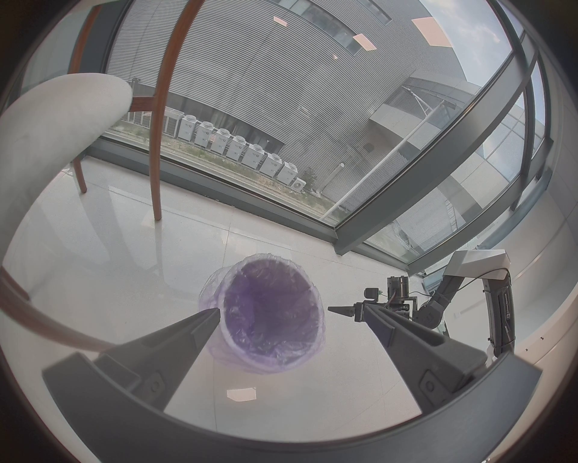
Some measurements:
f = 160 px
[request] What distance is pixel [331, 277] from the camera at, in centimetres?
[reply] Roughly 76.8cm from the viewpoint.
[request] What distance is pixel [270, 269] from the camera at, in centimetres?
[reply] Maybe 33.5cm.
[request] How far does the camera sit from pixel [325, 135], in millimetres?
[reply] Close to 544mm.
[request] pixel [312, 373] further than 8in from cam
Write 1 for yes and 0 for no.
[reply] 1
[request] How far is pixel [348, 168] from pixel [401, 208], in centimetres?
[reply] Roughly 31.8cm in a straight line.
